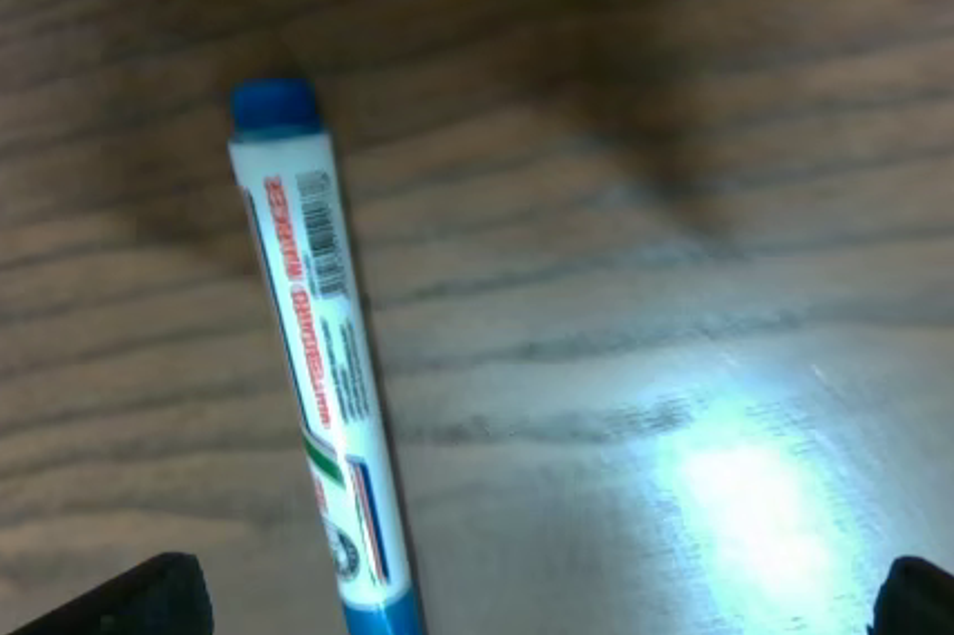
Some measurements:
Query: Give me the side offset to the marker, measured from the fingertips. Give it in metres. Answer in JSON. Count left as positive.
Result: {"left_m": 0.038}
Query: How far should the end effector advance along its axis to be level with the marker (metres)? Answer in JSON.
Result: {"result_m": 0.042}
